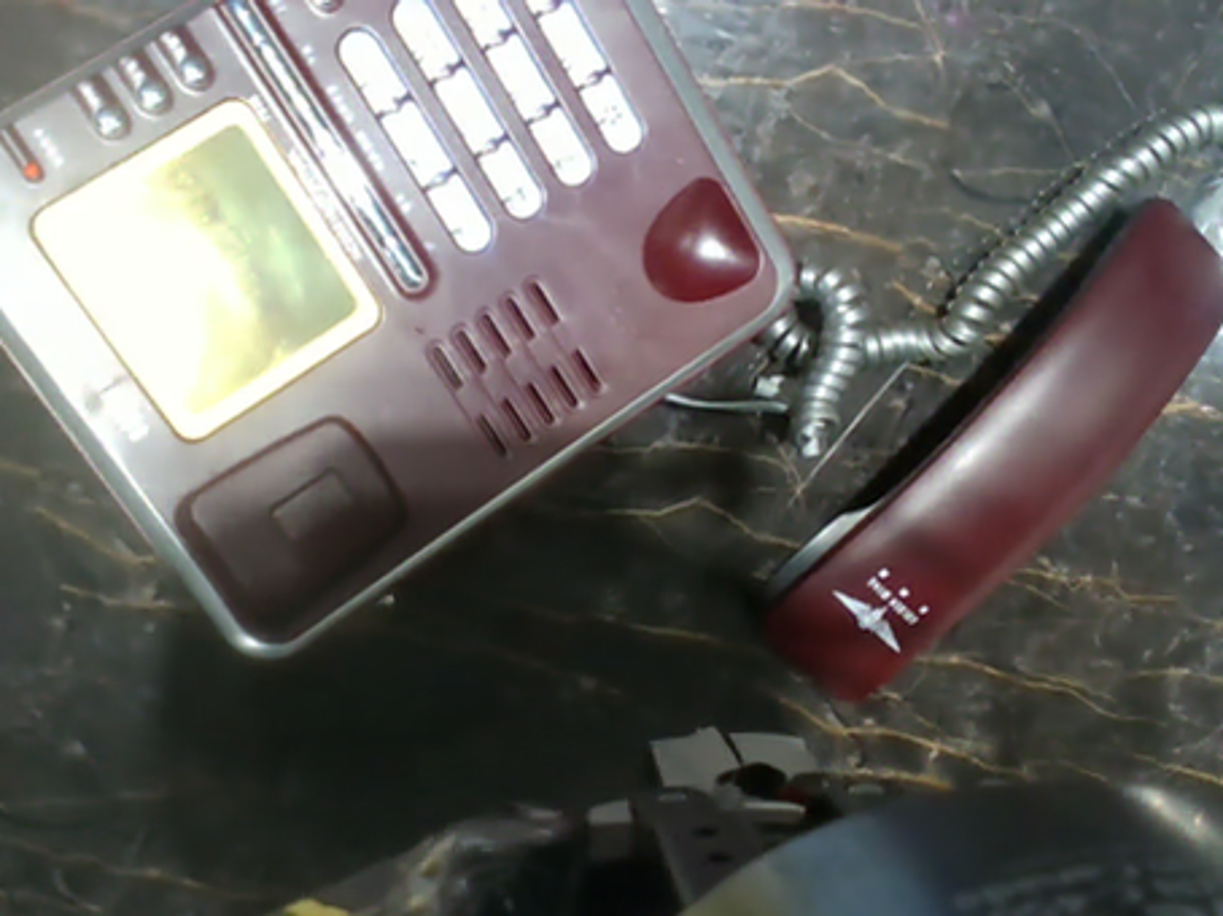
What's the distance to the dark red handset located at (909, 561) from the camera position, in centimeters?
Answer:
about 39.5 cm
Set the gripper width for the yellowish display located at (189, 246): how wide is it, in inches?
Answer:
about 2.6 in
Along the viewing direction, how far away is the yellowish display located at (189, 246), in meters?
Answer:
about 0.338 m
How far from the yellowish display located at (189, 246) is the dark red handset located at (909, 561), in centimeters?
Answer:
about 24.2 cm
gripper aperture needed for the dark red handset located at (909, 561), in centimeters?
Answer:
about 4.8 cm
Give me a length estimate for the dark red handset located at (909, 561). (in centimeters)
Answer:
about 19.1 cm
